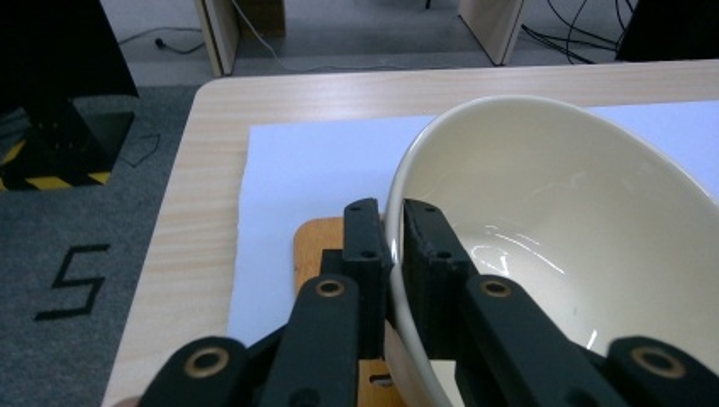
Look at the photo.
Of the surface at x=207, y=112 and the surface at x=670, y=223, the more remote from the camera is the surface at x=207, y=112.
The surface at x=251, y=204 and the surface at x=702, y=51 are 162.0 cm apart.
The surface at x=251, y=204 appears at a camera distance of 20.9 cm.
The surface at x=699, y=134 has a depth from the camera of 25.8 cm.
The direct distance between the surface at x=90, y=119 and the surface at x=207, y=112 works out to 127.5 cm.
The distance between the lens and the surface at x=450, y=326 is 7.4 cm.
